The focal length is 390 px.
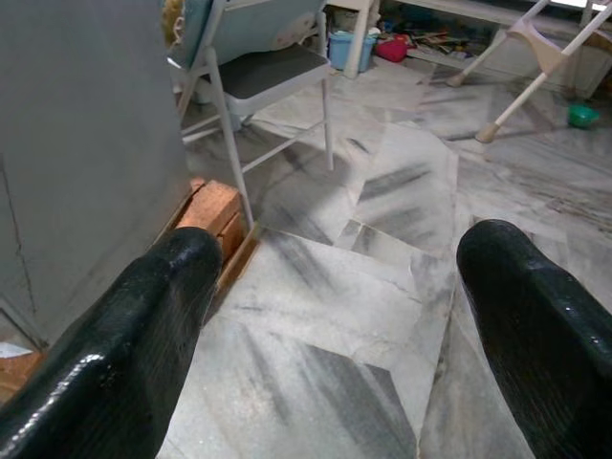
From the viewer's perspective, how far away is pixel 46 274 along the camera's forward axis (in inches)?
21.19

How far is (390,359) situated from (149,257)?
902 mm

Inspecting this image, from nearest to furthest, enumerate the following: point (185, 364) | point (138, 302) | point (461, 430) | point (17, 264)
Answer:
point (138, 302) < point (185, 364) < point (17, 264) < point (461, 430)

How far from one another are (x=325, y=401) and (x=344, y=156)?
34.98 inches

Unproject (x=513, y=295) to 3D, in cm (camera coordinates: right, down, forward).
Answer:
(4.1, 1.4, 7.8)

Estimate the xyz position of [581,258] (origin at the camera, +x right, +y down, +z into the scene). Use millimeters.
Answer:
(842, 99, 1187)

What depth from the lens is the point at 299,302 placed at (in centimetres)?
98.3

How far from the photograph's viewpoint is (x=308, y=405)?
0.819 metres

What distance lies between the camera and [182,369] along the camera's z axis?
0.279 feet

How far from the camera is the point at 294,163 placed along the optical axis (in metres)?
1.390

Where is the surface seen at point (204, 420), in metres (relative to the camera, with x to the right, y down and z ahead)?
(-0.205, 0.390, 0.782)

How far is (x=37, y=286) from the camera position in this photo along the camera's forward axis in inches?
20.79

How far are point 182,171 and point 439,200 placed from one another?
85.9 centimetres

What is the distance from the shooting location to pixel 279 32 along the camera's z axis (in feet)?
3.288

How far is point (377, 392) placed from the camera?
0.849m

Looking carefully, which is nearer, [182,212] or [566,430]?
[566,430]

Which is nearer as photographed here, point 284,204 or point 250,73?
point 250,73

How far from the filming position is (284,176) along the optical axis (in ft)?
4.357

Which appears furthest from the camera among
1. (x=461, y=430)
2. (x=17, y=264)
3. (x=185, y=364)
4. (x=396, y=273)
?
(x=396, y=273)

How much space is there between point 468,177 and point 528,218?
0.819 feet

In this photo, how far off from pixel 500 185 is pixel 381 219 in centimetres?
52.1

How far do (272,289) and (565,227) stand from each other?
999 millimetres

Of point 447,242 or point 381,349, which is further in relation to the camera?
point 447,242
